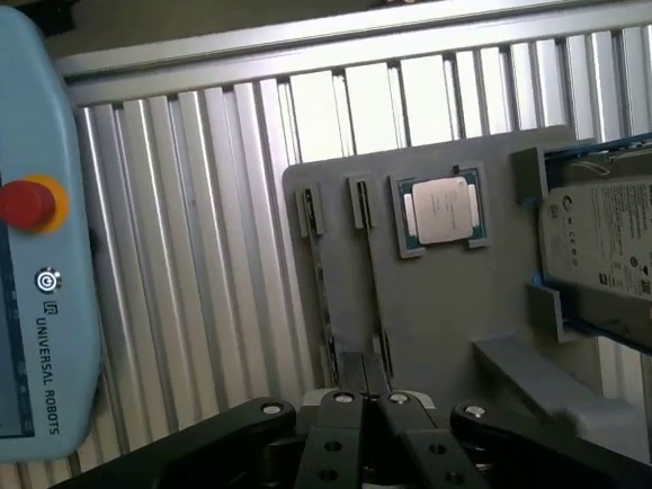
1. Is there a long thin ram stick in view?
Yes.
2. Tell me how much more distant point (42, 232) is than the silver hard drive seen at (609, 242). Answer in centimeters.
4.4 centimeters.
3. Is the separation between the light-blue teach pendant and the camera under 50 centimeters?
Yes.
